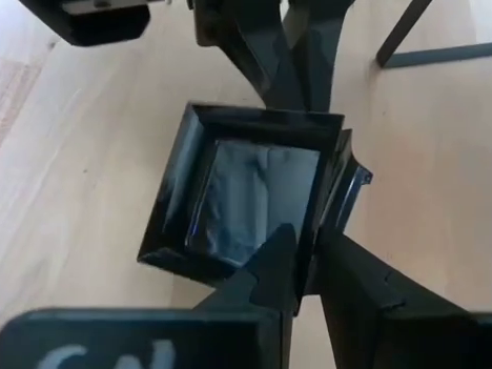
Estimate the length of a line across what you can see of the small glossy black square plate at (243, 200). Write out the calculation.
Physical size ≈ 6.6 cm
Opposite edges: (166, 165), (344, 222)
Size in the image = √((344 - 166)² + (222 - 165)²) = 187 px
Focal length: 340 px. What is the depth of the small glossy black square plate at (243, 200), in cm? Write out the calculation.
Depth = focal length · physical size / size in the image = 340 · 6.6 / 187 = 12.0 cm
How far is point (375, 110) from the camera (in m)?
0.226
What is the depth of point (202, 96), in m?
0.198
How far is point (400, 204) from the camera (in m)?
0.202
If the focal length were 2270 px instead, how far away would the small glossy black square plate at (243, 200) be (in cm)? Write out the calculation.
Depth = focal length · physical size / size in the image = 2270 · 6.6 / 187 = 80.1 cm
